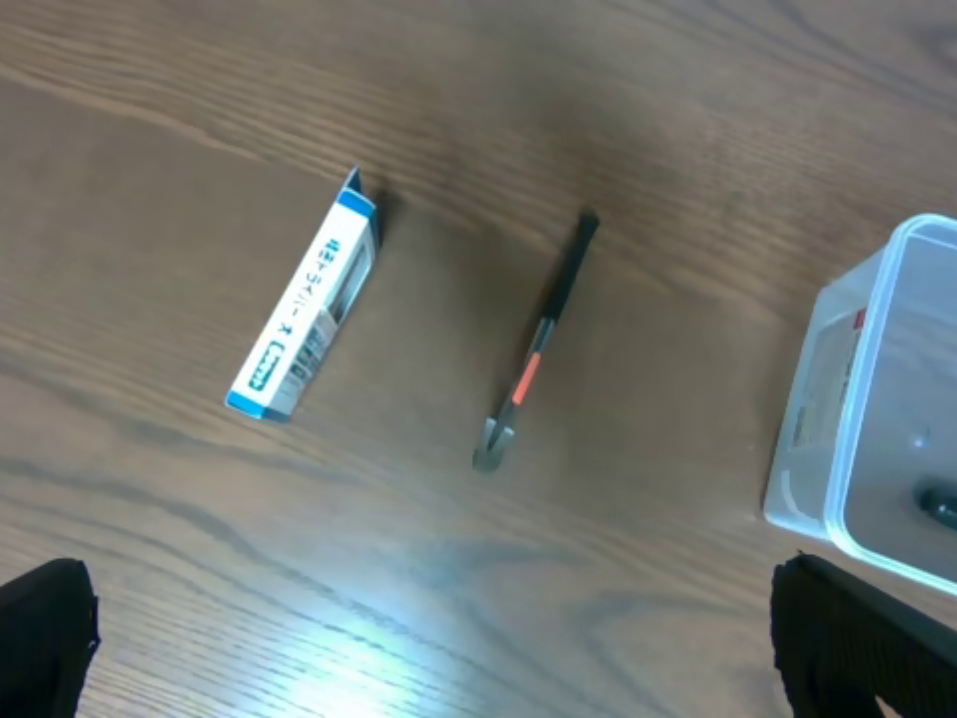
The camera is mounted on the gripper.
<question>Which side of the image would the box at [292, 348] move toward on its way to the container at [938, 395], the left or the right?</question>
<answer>right</answer>
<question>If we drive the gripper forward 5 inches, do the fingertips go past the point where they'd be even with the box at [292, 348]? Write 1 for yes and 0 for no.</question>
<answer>0</answer>
